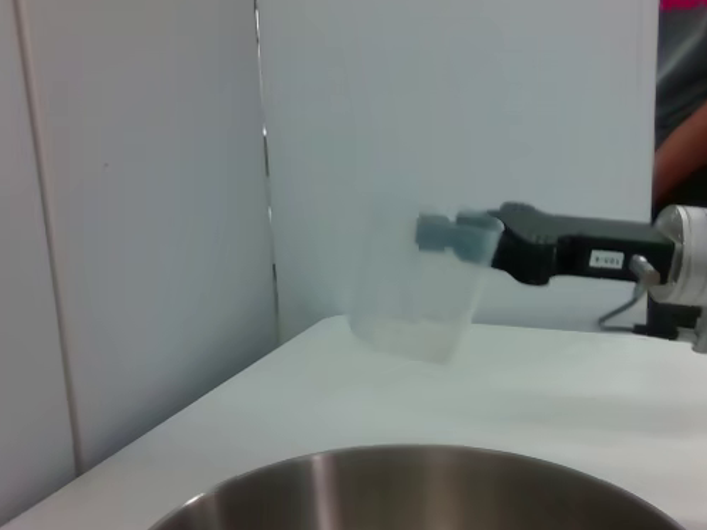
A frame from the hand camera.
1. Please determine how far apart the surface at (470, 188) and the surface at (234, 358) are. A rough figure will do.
29 cm
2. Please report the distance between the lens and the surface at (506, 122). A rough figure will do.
85 cm
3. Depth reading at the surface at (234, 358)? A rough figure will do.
86 cm
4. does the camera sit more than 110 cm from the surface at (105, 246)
No
